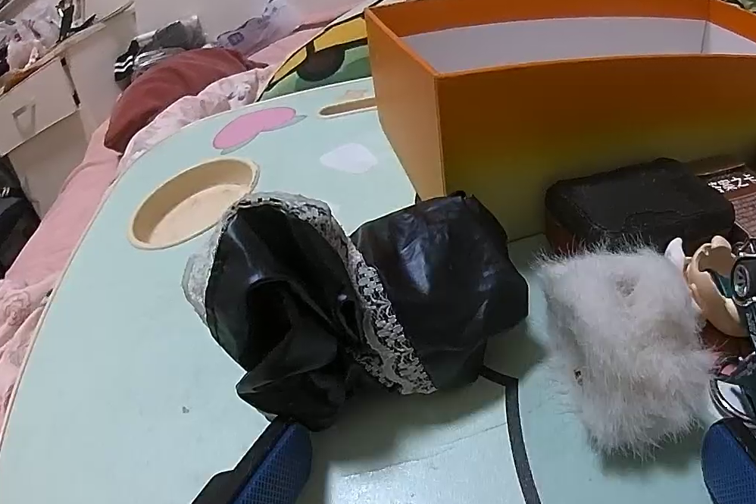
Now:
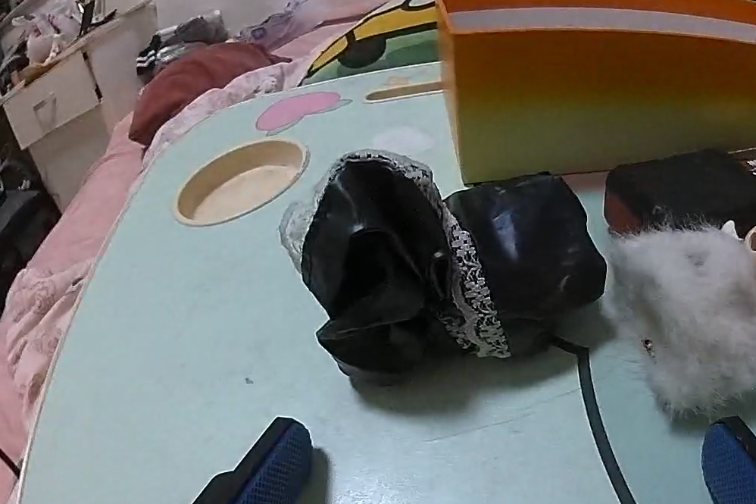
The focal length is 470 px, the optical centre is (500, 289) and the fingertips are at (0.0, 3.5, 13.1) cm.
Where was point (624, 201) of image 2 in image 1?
[560, 220]
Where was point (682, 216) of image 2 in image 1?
[617, 236]
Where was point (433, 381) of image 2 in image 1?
[360, 421]
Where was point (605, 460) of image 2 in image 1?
[528, 498]
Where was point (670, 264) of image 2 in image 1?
[591, 293]
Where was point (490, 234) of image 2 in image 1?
[399, 267]
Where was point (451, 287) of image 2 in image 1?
[362, 328]
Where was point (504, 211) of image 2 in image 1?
[413, 241]
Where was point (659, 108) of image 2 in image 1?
[608, 119]
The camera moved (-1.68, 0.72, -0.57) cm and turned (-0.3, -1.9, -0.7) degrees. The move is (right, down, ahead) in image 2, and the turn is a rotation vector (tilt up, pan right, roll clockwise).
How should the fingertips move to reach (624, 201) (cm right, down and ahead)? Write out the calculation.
Same point in image 1: (560, 220)
Lens distortion: too large to triangulate
Depth ≈ 15.6 cm
Right of the camera ≈ 4.3 cm
Down from the camera ≈ -3.0 cm
Offset = (right, down, depth) - fingertips = (4.3, -3.0, 15.6) - (0.0, 3.5, 13.1) = (4.3, -6.5, 2.5) cm
Between the fingers? no
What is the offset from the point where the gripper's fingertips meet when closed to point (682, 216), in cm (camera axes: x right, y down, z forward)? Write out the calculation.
Same point in image 1: (617, 236)
Lens distortion: too large to triangulate
Depth ≈ 13.8 cm
Right of the camera ≈ 5.7 cm
Down from the camera ≈ -2.3 cm
Offset = (right, down, depth) - fingertips = (5.7, -2.3, 13.8) - (0.0, 3.5, 13.1) = (5.7, -5.8, 0.7) cm
Between the fingers? no
